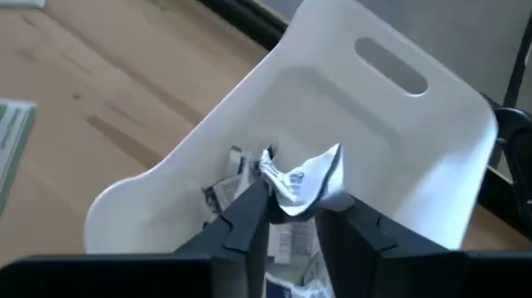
Query: How far must the end effector move forward until its tips are level with the green-and-white strip at pixel x=3, y=116? Tell me briefly.
Result: 81 mm in the pointing direction.
Query: left or right for the green-and-white strip at pixel x=3, y=116
Tell me briefly.
Result: Should be left.
